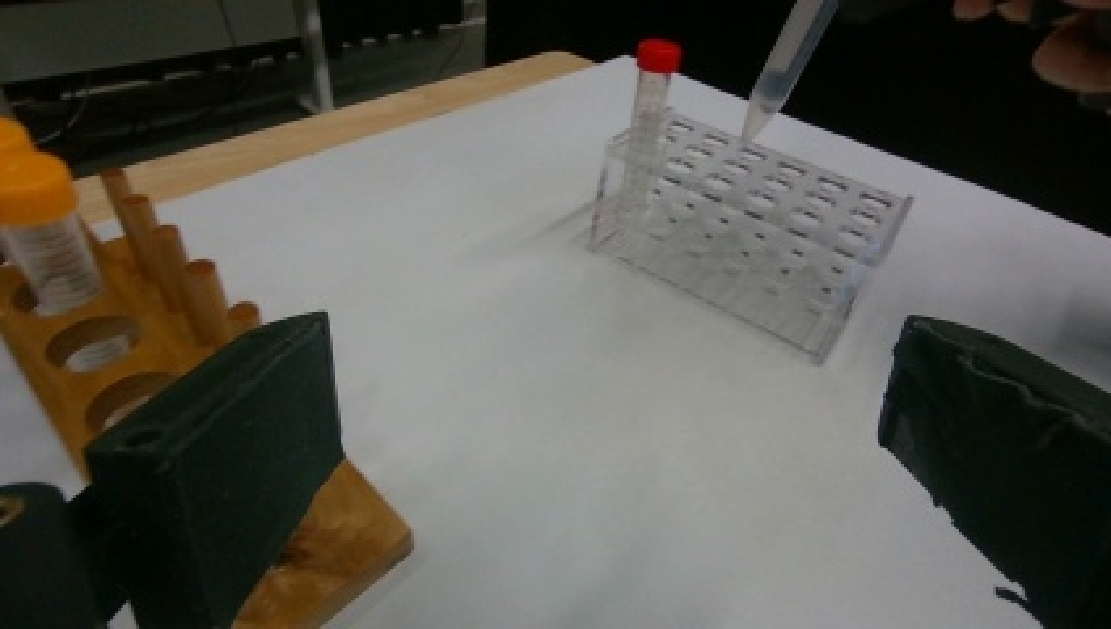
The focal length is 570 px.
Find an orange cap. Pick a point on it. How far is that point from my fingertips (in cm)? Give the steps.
Where the fingertips would meet: at (603, 353), depth ≈ 11.4 cm
Orange cap: at (35, 179), depth ≈ 14.8 cm
Forward = object depth − fingertip depth = 14.8 − 11.4 = 3.4 cm
Right of the fingertips ≈ -14.5 cm
Down from the fingertips ≈ -4.3 cm
Straight-line distance = √(forward² + right² + down²) = √(3.4² + (-14.5)² + (-4.3)²) = 15.5 cm
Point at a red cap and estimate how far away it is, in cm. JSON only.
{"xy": [659, 51], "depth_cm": 28.2}
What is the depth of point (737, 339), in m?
0.319
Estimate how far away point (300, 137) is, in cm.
47.6
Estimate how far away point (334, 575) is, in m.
0.187
